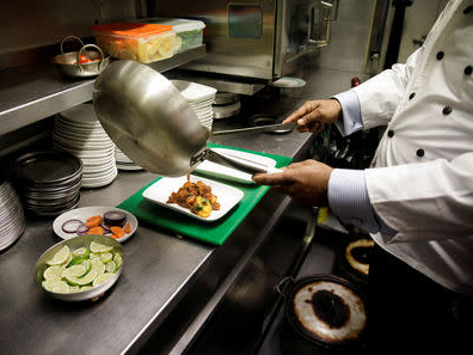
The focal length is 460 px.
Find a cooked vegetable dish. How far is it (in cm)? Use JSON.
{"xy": [195, 197], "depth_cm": 111.8}
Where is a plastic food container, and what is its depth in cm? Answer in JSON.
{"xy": [135, 41], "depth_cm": 113.5}
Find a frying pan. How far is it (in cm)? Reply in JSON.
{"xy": [157, 122], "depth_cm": 88.0}
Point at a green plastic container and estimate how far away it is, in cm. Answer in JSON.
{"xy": [182, 31], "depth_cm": 129.8}
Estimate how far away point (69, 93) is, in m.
1.01
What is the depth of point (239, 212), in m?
1.15
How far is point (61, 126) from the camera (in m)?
1.20
